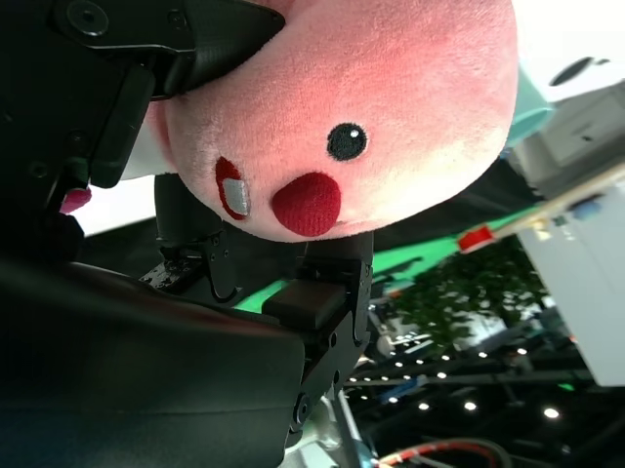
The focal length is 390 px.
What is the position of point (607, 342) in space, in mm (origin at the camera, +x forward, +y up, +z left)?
(2131, -595, -1640)

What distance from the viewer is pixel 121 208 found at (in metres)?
0.427

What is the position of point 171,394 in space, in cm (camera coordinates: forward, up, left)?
(6.4, -2.6, 2.4)

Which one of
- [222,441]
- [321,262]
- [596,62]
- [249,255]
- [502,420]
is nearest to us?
[222,441]

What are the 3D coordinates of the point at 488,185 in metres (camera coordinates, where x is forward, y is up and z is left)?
(1.001, 0.133, -0.453)

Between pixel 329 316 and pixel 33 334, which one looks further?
pixel 329 316

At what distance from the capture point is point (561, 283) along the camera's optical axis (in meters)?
2.260

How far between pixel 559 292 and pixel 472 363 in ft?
7.916

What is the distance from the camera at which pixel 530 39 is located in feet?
1.397

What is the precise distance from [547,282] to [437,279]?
2.216 meters

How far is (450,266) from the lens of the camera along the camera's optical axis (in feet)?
15.025

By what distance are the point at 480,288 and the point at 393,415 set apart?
1824 mm

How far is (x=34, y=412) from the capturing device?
50mm

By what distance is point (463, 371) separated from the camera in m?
4.408

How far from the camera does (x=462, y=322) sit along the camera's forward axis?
4469 millimetres

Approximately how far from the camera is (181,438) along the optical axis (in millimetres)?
66

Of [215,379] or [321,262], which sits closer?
[215,379]

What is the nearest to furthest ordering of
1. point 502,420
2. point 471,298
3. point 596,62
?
point 596,62 → point 502,420 → point 471,298

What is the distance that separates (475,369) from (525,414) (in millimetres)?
801

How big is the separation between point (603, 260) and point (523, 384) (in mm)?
2387

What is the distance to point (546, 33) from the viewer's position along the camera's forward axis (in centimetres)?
42.3

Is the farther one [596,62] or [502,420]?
[502,420]

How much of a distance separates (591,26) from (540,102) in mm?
183
